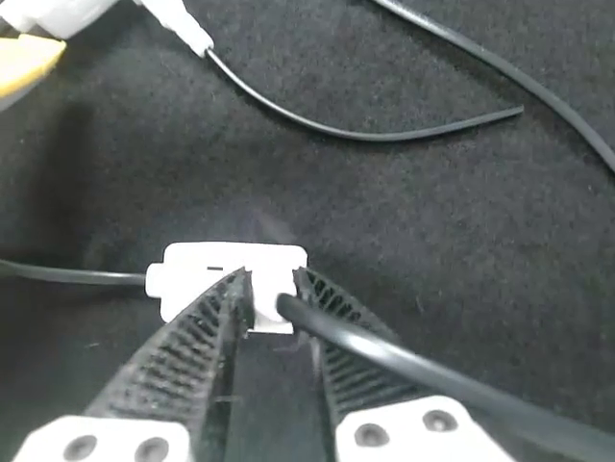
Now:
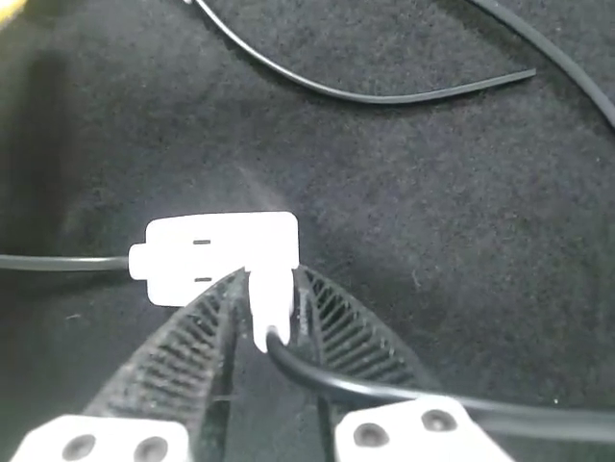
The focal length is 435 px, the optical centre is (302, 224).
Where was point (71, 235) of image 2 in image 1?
[91, 269]
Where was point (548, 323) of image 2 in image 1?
[552, 347]
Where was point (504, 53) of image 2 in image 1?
[493, 92]
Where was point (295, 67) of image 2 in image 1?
[299, 110]
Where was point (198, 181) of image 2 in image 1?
[211, 215]
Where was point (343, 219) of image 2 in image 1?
[348, 249]
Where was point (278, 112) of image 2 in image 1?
[284, 150]
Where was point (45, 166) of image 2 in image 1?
[69, 204]
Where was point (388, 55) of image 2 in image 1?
[386, 97]
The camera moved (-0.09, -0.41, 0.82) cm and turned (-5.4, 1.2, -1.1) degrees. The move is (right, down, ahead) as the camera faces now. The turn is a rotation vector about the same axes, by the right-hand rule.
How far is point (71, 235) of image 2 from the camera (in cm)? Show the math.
In image 1: (91, 269)
Lens distortion: small
With the camera's turn undone = (91, 269) rotated by (5.4, -1.2, 1.1) degrees = (80, 224)
Parallax in y = 224 - 235 = -11 px
Pixels from centre = 224 - 224 = 0 px
Depth = (focal length * move down - pixels from centre * move ahead) / parallax = (435 * (-0.41) - 0 * 0.82) / (-11) = (-178.35 - 0) / (-11) = -178.35 / (-11) = 16.2 cm
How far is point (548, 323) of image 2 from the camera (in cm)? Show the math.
In image 1: (552, 347)
Lens distortion: small
With the camera's turn undone = (552, 347) rotated by (5.4, -1.2, 1.1) degrees = (533, 307)
Parallax in y = 307 - 323 = -16 px
Pixels from centre = 307 - 224 = 83 px
Depth = (focal length * move down - pixels from centre * move ahead) / parallax = (435 * (-0.41) - 83 * 0.82) / (-16) = (-178.35 - 68.06) / (-16) = -246.41 / (-16) = 15.4 cm
